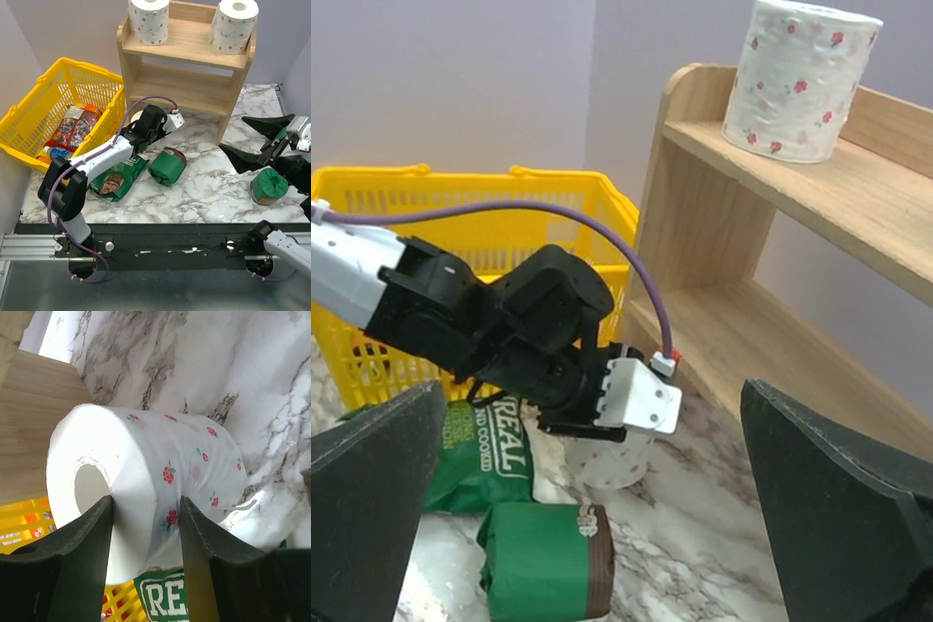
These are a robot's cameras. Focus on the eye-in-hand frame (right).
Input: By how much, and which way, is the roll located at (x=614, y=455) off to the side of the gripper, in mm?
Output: Right: 11 millimetres.
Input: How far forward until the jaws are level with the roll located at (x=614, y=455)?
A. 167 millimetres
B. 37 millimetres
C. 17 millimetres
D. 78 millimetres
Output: A
